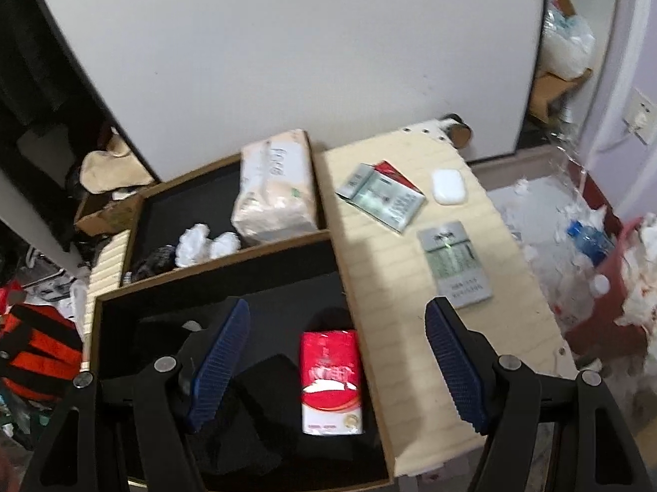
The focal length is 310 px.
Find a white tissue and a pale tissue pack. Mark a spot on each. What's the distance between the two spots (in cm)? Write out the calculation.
White tissue: pixel (192, 245), depth ≈ 29.2 cm
Pale tissue pack: pixel (276, 202), depth ≈ 31.0 cm
Offset across the image ≈ 9.8 cm
Depth offset = 31.0 - 29.2 = 1.8 cm
Straight-line distance = √(offset across the image² + depth offset²) = √(9.8² + 1.8²) = 10.0 cm
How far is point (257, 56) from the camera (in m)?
0.34
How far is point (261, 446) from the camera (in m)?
0.22
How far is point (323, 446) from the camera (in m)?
0.21
